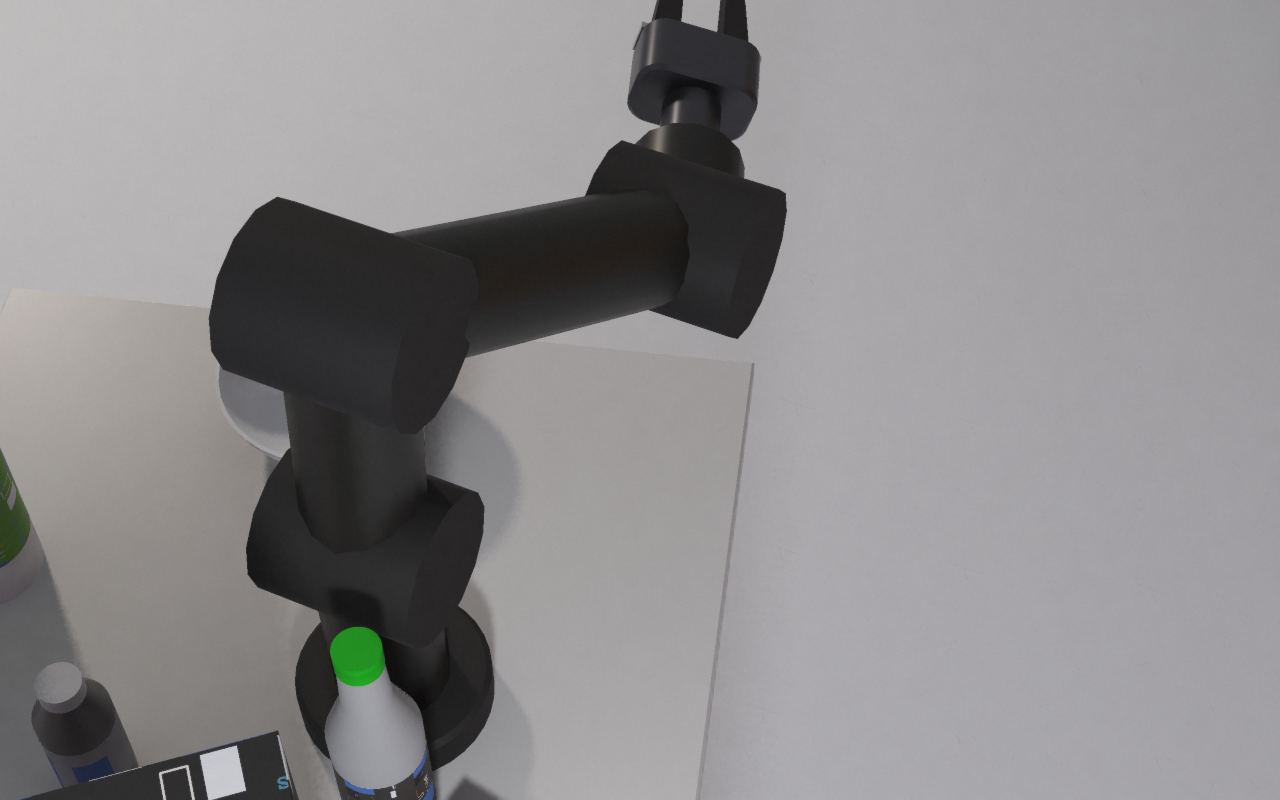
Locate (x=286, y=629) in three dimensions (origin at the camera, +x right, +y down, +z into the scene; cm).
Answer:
(-25.2, 16.4, 144.5)

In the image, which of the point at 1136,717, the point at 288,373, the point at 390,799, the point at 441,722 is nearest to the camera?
the point at 288,373

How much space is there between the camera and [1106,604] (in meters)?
2.23

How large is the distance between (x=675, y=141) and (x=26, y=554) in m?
0.55

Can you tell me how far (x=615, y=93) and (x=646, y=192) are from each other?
58.14 inches

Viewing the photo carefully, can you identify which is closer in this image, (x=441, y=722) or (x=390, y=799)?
(x=390, y=799)

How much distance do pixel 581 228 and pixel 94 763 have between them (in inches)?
18.80

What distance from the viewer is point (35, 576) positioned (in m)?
1.47

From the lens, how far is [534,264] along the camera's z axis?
1176 mm

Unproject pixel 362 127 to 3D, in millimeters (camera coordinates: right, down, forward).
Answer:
(-370, -363, 2696)

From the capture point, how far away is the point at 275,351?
3.551 feet

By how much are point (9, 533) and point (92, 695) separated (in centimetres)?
17.8

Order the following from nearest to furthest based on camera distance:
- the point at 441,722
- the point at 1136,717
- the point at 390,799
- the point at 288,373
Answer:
the point at 288,373, the point at 390,799, the point at 441,722, the point at 1136,717

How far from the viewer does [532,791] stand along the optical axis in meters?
1.37

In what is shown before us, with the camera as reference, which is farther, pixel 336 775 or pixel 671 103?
pixel 671 103

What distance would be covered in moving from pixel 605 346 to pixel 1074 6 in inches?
35.18

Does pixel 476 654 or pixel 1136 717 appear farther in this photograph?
pixel 1136 717

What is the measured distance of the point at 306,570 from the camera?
4.000 feet

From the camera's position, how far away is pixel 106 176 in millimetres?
2643

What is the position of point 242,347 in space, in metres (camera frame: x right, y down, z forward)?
(-0.214, -0.028, 1.091)

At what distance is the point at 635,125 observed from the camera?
269.6cm

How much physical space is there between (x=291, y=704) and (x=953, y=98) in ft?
5.25

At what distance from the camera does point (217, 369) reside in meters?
1.52
